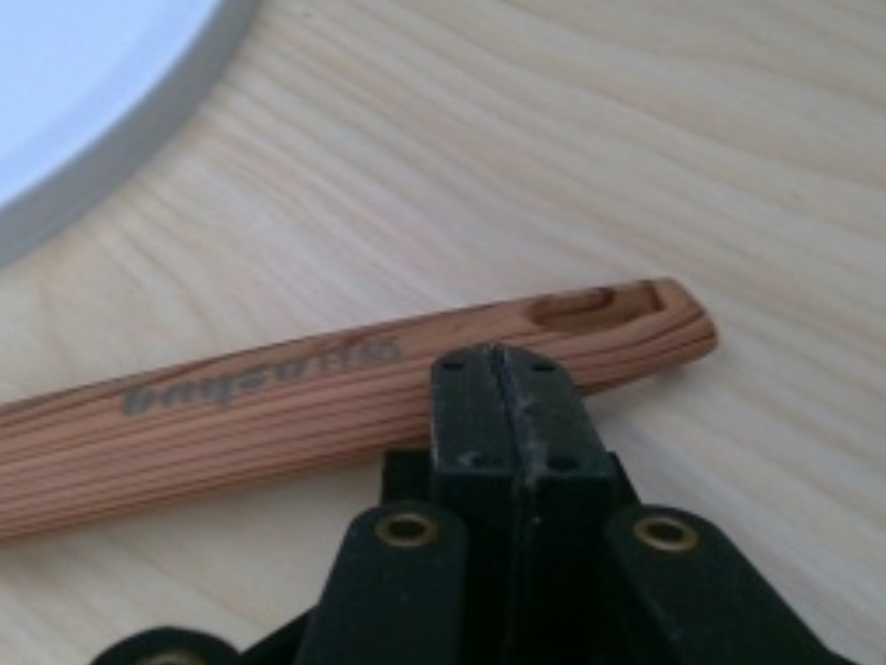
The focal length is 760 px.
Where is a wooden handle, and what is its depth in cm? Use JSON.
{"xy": [288, 404], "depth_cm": 11.0}
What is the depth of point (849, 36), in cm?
15.8
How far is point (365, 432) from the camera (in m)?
0.092
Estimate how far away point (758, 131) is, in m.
0.148
